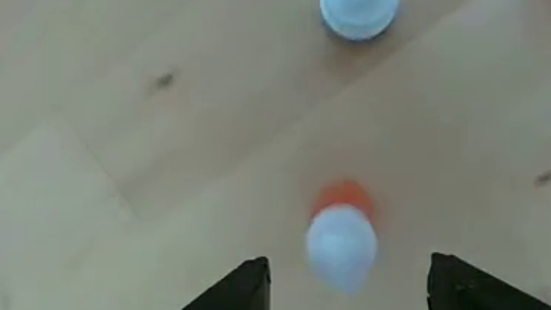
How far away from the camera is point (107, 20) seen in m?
0.153

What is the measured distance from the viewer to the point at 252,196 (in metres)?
0.155

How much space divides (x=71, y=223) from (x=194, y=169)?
0.049 m

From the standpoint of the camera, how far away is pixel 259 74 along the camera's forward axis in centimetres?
14.9

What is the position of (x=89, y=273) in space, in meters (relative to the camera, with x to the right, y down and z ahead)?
(-0.065, 0.042, 0.169)

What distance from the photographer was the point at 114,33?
0.154 m

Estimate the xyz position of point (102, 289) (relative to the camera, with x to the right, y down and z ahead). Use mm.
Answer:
(-61, 48, 169)

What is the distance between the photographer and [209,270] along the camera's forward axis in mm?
162

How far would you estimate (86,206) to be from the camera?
165mm

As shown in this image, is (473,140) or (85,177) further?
(85,177)

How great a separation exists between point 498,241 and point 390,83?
0.060 meters

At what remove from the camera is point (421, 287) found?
0.152 meters

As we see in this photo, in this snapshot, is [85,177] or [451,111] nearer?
[451,111]

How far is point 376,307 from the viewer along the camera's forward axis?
15.5 centimetres

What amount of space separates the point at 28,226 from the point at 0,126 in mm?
35

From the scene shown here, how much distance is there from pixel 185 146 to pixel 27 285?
0.263 feet

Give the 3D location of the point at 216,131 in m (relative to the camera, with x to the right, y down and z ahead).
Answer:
(-0.018, -0.007, 0.154)

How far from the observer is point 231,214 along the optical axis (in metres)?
0.158

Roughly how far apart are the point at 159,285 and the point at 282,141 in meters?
0.066

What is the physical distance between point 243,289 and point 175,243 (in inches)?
3.28
